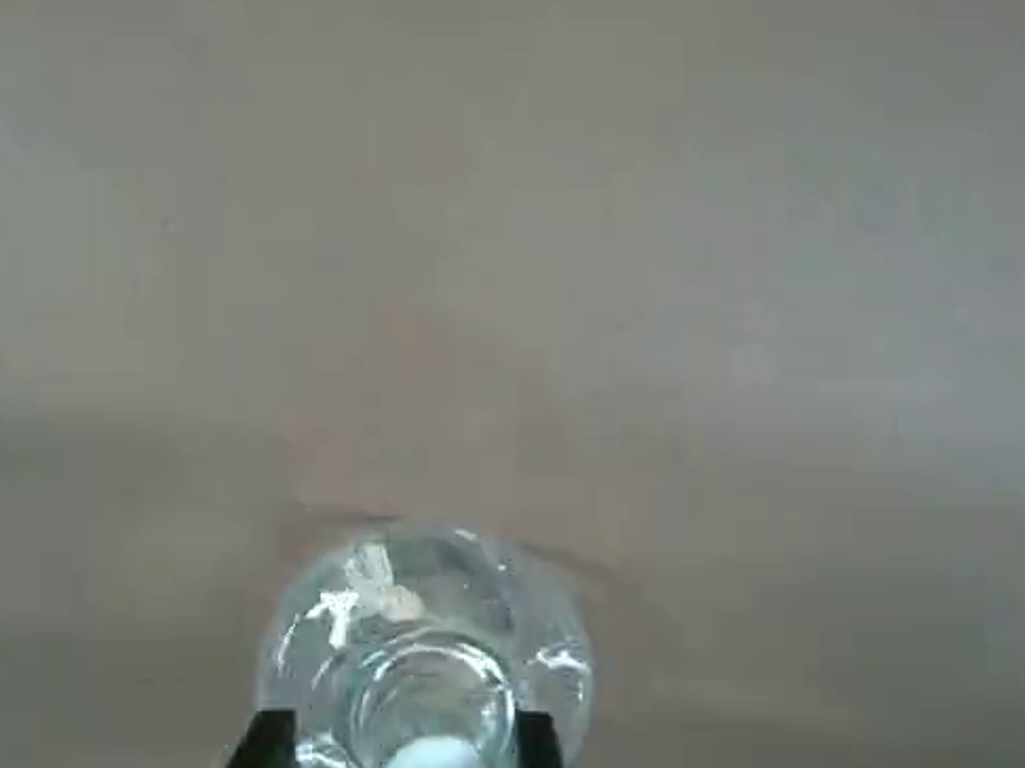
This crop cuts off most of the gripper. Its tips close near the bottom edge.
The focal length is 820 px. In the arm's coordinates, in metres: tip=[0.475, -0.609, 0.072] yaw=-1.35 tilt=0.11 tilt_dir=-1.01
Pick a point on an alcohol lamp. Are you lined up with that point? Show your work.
Alcohol lamp: pixel (429, 684)
Where the gripper would land: (407, 751)
Gap right in the image: about 0.005 m
Gap up in the image: about 0.011 m
Image right, in the arm's axes = (cos(yaw), sin(yaw)) = (cos(-1.35), sin(-1.35)) = (0.219, -0.976)
Image up, in the arm's axes = (-sin(yaw), cos(yaw)) = (0.976, 0.219)
Move = gap right * image right + gap up * image up = 0.005 * (0.219, -0.976) + 0.011 * (0.976, 0.219) = (0.012, -0.002) m
Goal = tip + move = (0.475, -0.609) + (0.012, -0.002) = (0.487, -0.611) m
Distance to move = sqrt(0.012^2 + (-0.002)^2) = 0.012 m
Lined up (within 0.02 m)? 0.012 < 0.02, so yes
